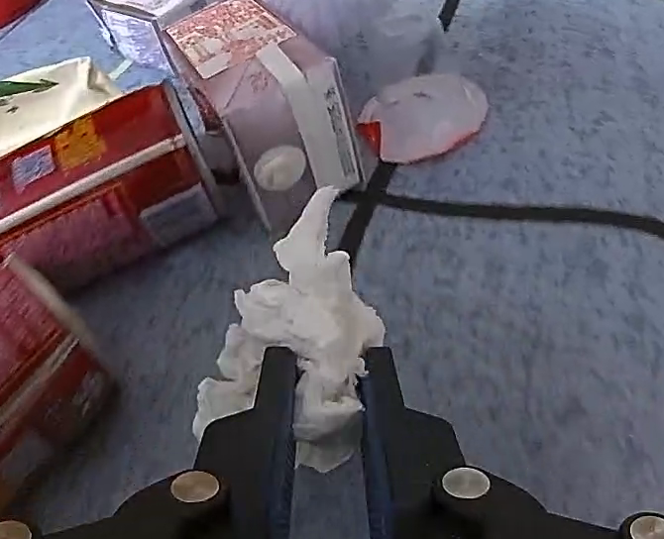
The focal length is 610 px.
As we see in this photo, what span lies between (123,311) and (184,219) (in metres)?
0.036

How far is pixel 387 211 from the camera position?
19.2 centimetres

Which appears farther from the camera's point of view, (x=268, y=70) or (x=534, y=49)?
(x=534, y=49)

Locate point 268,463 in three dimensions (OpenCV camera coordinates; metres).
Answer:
(-0.009, 0.029, 0.086)

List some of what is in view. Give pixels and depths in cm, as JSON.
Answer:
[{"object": "crumpled white paper tissue", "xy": [300, 332], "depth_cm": 11.6}]

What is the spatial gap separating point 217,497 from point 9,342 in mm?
86

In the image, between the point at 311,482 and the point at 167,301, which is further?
the point at 167,301

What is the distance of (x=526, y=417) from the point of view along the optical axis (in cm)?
14.0

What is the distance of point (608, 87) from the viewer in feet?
0.663

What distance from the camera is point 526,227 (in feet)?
0.570

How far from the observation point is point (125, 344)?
0.592ft

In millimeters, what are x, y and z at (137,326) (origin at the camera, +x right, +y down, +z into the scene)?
(-61, 18, 184)

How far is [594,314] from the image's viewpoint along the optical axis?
0.493 feet

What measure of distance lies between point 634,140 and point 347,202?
10.0 centimetres

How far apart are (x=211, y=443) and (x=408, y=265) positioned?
0.099m

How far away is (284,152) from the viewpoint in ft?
0.571

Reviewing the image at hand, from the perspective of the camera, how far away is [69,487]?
5.97 inches

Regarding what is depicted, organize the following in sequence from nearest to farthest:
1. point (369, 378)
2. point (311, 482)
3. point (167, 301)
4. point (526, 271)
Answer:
point (369, 378) < point (311, 482) < point (526, 271) < point (167, 301)
